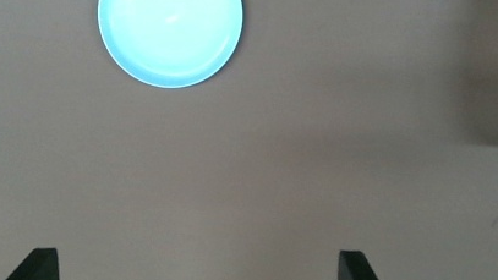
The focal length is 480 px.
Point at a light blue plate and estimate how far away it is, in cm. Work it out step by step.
Location: (169, 14)
Opposite edges: (97, 14), (242, 14)
Size in pixels = 242 - 97 = 145 px
True size ~ 18.6 cm
Depth = focal length * true size / size in pixels = 480 * 18.6 / 145 = 61.6 cm
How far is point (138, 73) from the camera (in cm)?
62.1
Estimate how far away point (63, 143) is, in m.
0.66
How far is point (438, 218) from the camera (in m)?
0.65
